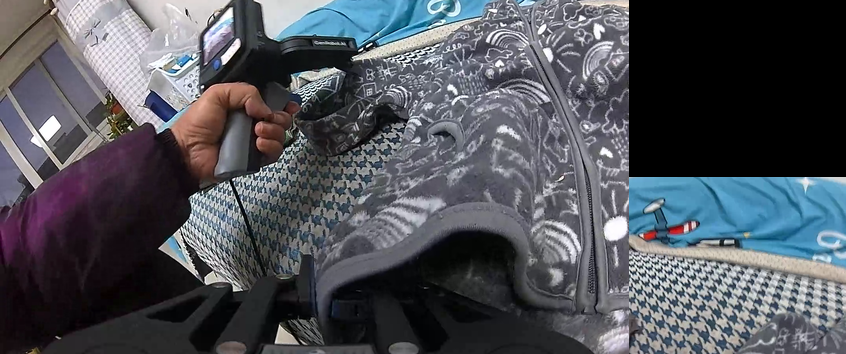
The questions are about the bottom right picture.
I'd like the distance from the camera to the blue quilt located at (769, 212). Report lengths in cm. 40.1 cm
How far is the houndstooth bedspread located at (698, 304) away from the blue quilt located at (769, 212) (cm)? 21.9 cm
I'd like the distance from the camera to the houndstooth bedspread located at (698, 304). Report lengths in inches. 12.2 in
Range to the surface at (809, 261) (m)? 0.377 m
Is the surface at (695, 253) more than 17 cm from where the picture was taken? yes
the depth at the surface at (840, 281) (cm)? 35.6 cm
